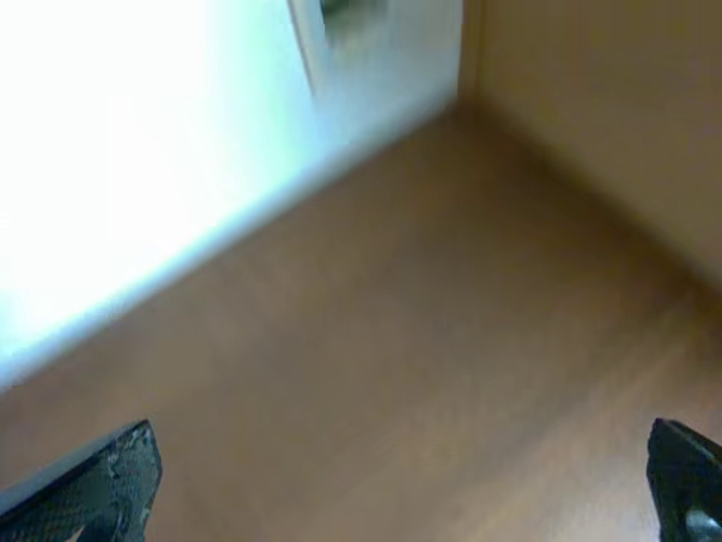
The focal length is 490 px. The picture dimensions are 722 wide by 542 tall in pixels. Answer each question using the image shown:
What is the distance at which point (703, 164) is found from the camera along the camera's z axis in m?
0.46

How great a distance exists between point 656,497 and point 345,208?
0.55m

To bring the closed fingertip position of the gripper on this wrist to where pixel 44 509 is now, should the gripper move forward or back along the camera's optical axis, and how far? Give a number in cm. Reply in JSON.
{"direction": "back", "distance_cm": 2.3}

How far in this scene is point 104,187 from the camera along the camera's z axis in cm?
47.2

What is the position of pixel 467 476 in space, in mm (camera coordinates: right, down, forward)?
(101, 195, 456)

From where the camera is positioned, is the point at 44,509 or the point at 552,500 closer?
the point at 44,509

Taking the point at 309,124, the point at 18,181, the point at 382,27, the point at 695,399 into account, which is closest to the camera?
the point at 18,181

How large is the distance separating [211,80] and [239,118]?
0.179 feet

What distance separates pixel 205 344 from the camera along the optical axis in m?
0.56

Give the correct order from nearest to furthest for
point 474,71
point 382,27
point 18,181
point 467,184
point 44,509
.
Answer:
point 44,509 → point 18,181 → point 382,27 → point 467,184 → point 474,71

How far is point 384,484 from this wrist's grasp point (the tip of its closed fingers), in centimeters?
40.6

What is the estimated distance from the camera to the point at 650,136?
1.600 ft

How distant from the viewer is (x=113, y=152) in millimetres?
452

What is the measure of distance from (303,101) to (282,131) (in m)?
0.04

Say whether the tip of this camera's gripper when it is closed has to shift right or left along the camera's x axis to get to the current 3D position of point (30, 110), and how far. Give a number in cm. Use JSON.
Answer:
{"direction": "left", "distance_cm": 26.0}

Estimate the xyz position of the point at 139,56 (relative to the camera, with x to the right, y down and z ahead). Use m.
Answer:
(-0.180, -0.175, 0.407)

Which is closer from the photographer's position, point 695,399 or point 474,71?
point 695,399

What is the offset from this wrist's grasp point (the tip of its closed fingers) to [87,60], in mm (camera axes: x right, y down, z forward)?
(-216, -196, 292)

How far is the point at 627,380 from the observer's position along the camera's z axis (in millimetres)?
477

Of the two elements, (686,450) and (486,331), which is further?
(486,331)

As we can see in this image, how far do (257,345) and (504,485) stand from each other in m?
0.29

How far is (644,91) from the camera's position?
464mm

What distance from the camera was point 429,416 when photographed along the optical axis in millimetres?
487

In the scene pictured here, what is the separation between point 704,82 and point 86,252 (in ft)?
2.01

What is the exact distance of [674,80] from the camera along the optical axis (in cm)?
43.4

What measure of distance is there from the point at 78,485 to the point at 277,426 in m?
0.45

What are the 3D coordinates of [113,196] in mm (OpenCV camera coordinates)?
(-239, -72, 486)
